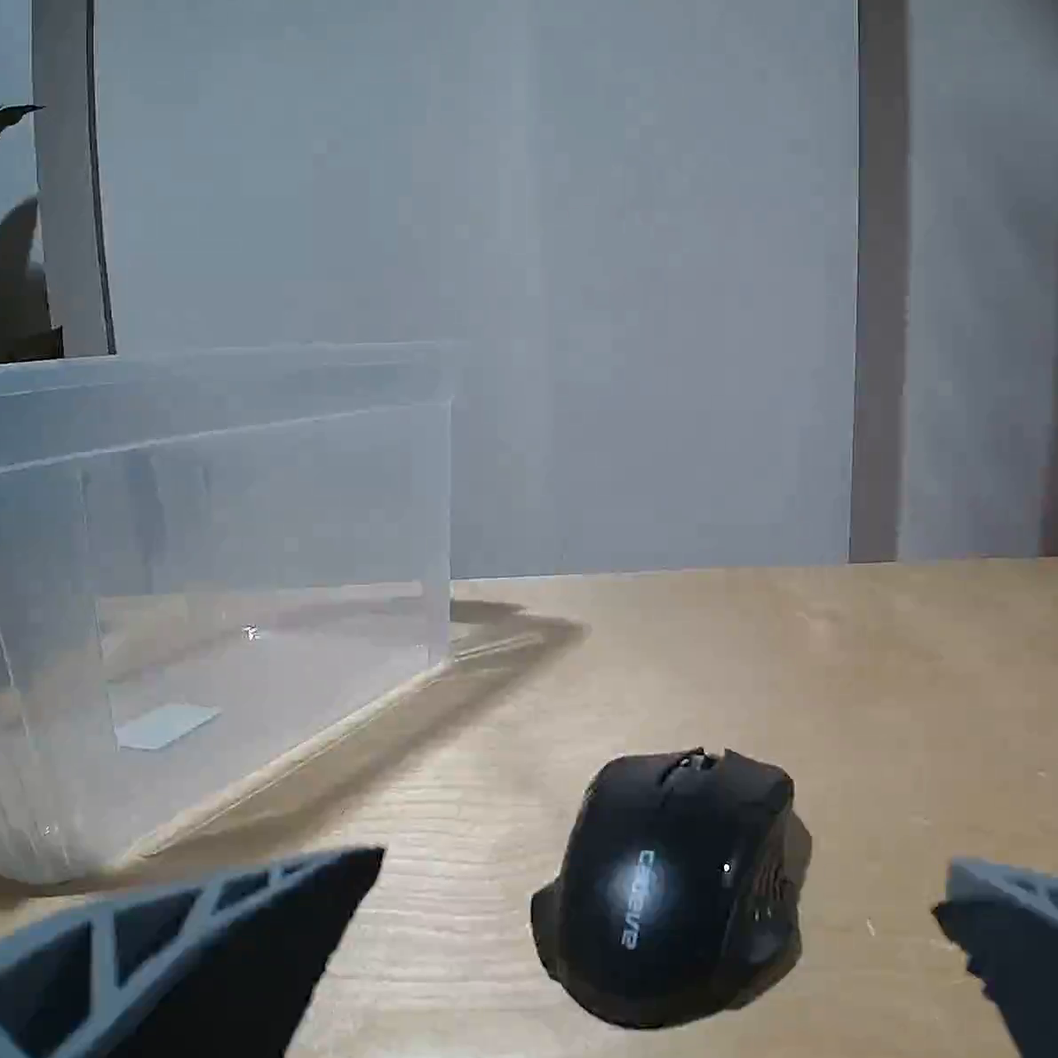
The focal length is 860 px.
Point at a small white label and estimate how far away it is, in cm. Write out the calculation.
Location: (165, 727)
Edge pixels: (119, 746), (207, 705)
Size in the image = sqrt((207 - 119)^2 + (746 - 705)^2) = 97 px
Physical size: about 3.4 cm
Depth = focal length * physical size / size in the image = 860 * 3.4 / 97 = 30.1 cm
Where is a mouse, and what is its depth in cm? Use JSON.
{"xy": [669, 880], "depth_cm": 22.3}
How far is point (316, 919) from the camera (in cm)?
9.5
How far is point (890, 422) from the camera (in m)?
1.679
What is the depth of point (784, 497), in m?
1.501
